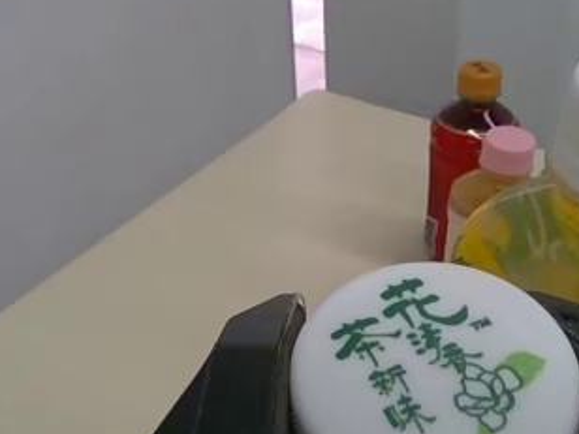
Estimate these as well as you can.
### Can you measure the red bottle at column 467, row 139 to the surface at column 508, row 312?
419 mm

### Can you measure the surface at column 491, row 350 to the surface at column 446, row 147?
430 mm

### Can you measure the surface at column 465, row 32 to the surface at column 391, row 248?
380 mm

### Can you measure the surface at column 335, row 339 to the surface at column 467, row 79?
426 mm

